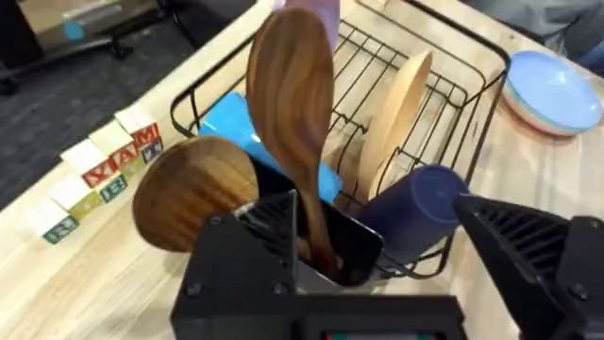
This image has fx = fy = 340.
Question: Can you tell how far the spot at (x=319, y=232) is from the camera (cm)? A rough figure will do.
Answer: approximately 26 centimetres

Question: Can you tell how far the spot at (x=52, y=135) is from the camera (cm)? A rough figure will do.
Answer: approximately 129 centimetres

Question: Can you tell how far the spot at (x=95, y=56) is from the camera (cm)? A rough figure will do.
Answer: approximately 150 centimetres

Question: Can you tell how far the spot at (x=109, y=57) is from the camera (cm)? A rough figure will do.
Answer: approximately 151 centimetres

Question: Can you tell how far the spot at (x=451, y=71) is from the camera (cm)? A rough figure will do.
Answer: approximately 61 centimetres

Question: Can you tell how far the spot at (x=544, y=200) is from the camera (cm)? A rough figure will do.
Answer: approximately 50 centimetres

